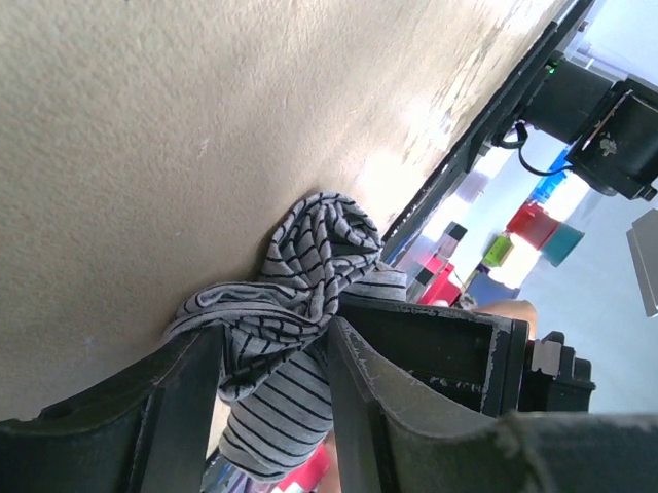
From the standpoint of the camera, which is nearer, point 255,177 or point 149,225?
point 149,225

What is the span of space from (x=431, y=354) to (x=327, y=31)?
10.8 centimetres

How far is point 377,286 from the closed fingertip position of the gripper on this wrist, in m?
0.052

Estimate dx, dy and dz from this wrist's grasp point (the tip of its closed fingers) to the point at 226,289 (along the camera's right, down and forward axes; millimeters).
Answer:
(-13, -12, -10)

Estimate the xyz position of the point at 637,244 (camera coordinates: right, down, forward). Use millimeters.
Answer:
(646, -3, 976)

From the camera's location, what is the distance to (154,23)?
0.063 meters

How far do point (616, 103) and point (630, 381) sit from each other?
2.700 meters

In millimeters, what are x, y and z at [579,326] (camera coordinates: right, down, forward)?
(1417, 453, 2622)

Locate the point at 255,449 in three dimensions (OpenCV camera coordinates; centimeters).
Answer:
(-2.8, 7.7, 16.6)

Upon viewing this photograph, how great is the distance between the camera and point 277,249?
6.09 inches

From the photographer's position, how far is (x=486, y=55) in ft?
0.872

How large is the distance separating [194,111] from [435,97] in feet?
0.557

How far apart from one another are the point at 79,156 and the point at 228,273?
0.263 ft

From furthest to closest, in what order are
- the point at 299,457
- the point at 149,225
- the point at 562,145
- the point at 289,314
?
the point at 562,145 > the point at 299,457 > the point at 289,314 > the point at 149,225

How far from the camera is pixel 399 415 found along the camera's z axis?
0.069 m

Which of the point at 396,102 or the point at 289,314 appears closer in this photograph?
the point at 289,314

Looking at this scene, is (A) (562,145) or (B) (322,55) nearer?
(B) (322,55)

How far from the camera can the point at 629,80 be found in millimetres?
401

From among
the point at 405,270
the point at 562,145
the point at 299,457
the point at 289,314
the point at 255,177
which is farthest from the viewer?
the point at 405,270

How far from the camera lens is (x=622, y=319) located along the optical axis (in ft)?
8.456

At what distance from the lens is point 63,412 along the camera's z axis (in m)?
0.067

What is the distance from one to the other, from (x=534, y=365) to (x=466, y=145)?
0.995 feet

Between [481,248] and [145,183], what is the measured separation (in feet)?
8.726

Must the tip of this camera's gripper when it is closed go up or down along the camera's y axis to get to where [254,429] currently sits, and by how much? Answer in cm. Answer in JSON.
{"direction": "down", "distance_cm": 4.4}

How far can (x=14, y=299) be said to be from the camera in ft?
0.236

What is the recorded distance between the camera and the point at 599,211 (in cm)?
266.5

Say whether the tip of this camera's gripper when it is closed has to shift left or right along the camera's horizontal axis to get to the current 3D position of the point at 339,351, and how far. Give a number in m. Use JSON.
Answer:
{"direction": "right", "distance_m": 0.022}
